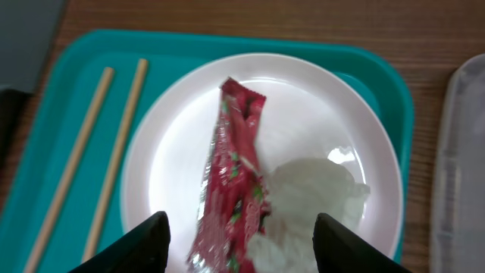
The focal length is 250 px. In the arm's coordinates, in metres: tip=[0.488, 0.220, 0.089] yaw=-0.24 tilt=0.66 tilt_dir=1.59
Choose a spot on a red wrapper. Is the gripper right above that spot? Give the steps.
Red wrapper: at (233, 205)
Spot straight below the gripper: (259, 211)
Error right in the image ≈ -0.016 m
Error up in the image ≈ 0.003 m
Image right, in the arm's axes = (cos(yaw), sin(yaw)) = (cos(-0.24), sin(-0.24)) = (0.971, -0.238)
Image up, in the arm's axes = (-sin(yaw), cos(yaw)) = (0.238, 0.971)
Move = error right * image right + error up * image up = -0.016 * (0.971, -0.238) + 0.003 * (0.238, 0.971) = (-0.015, 0.007) m
Target = tip + move = (0.488, 0.220) + (-0.015, 0.007) = (0.473, 0.227) m
Distance to move = sqrt((-0.015)^2 + 0.007^2) = 0.017 m
Lined up (within 0.02 m)? 0.017 < 0.02, so yes
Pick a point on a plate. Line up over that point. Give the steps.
Plate: at (320, 123)
Spot straight below the gripper: (259, 211)
Error right in the image ≈ 0.042 m
Error up in the image ≈ 0.058 m
Image right, in the arm's axes = (cos(yaw), sin(yaw)) = (cos(-0.24), sin(-0.24)) = (0.971, -0.238)
Image up, in the arm's axes = (-sin(yaw), cos(yaw)) = (0.238, 0.971)
Move = error right * image right + error up * image up = 0.042 * (0.971, -0.238) + 0.058 * (0.238, 0.971) = (0.055, 0.046) m
Target = tip + move = (0.488, 0.220) + (0.055, 0.046) = (0.543, 0.266) m
Distance to move = sqrt(0.055^2 + 0.046^2) = 0.072 m
Already lined up (within 0.02 m)? 0.072 >= 0.02, so no
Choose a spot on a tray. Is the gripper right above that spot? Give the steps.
Tray: at (176, 52)
Spot straight below the gripper: (259, 211)
Error right in the image ≈ -0.076 m
Error up in the image ≈ 0.131 m
Image right, in the arm's axes = (cos(yaw), sin(yaw)) = (cos(-0.24), sin(-0.24)) = (0.971, -0.238)
Image up, in the arm's axes = (-sin(yaw), cos(yaw)) = (0.238, 0.971)
Move = error right * image right + error up * image up = -0.076 * (0.971, -0.238) + 0.131 * (0.238, 0.971) = (-0.043, 0.145) m
Target = tip + move = (0.488, 0.220) + (-0.043, 0.145) = (0.445, 0.365) m
Distance to move = sqrt((-0.043)^2 + 0.145^2) = 0.151 m
Lined up (within 0.02 m)? 0.151 >= 0.02, so no
